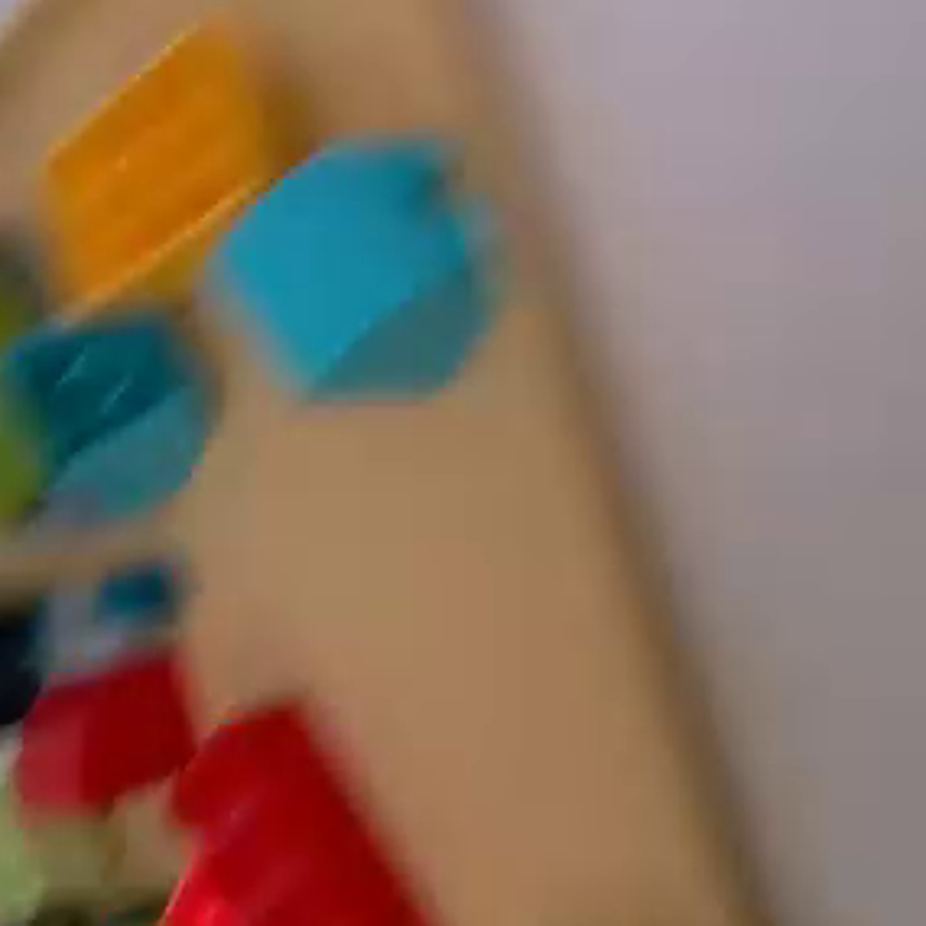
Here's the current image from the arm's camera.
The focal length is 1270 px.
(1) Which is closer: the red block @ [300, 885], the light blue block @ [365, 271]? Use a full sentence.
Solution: Of the red block @ [300, 885] and the light blue block @ [365, 271], the lower depth value goes to the light blue block.
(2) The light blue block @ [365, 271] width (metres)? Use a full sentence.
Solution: The light blue block @ [365, 271] measures 0.043m across.
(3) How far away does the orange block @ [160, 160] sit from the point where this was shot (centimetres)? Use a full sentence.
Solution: From the lens, the orange block @ [160, 160] is about 22.5cm away.
